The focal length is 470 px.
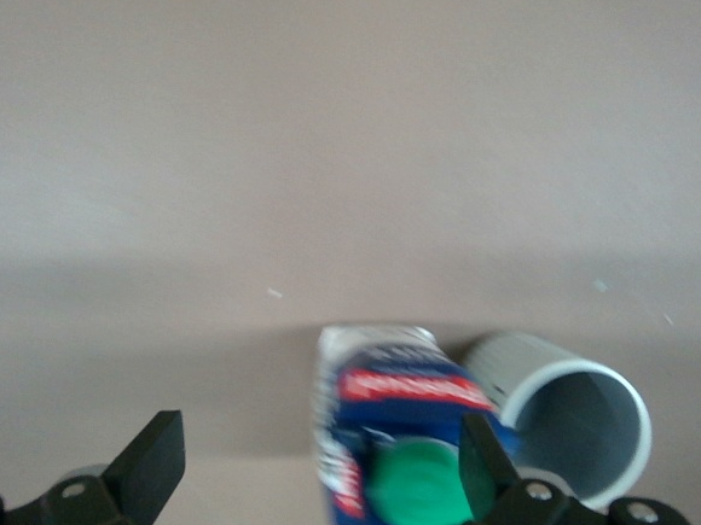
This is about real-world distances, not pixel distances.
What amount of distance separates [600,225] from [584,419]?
13.9 centimetres

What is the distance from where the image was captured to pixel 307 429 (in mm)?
345

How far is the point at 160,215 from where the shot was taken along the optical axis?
0.331m

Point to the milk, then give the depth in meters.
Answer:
[392,445], 0.195 meters

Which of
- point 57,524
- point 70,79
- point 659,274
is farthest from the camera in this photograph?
point 659,274

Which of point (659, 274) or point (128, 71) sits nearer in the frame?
point (128, 71)

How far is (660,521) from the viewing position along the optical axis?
0.092 metres

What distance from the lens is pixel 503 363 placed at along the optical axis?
29.9 centimetres

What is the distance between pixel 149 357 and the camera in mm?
337

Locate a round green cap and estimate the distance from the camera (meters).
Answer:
[416, 485], 0.187 meters

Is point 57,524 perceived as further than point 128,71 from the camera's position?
No

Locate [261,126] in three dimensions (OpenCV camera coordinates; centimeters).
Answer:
(-6.3, -9.6, 32.9)

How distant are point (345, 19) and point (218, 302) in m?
0.219

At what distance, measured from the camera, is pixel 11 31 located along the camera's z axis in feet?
1.047

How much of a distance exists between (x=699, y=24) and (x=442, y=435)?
1.158 ft

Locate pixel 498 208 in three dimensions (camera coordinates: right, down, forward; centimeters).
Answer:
(10.7, -3.9, 33.9)

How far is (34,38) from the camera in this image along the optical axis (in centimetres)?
32.0

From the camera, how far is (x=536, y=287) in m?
0.344

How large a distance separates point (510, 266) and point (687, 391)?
0.557 feet
